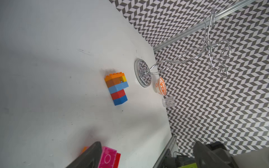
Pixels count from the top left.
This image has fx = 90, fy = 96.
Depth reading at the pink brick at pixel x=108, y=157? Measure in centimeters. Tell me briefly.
Approximately 18.2 cm.

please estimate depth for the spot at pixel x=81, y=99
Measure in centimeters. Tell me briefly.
22.5 cm, roughly.

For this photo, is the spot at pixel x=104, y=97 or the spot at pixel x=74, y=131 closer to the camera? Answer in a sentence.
The spot at pixel x=74, y=131 is the nearer one.

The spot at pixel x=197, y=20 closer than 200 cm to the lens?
Yes

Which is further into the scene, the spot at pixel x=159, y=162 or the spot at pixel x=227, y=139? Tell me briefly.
The spot at pixel x=227, y=139.

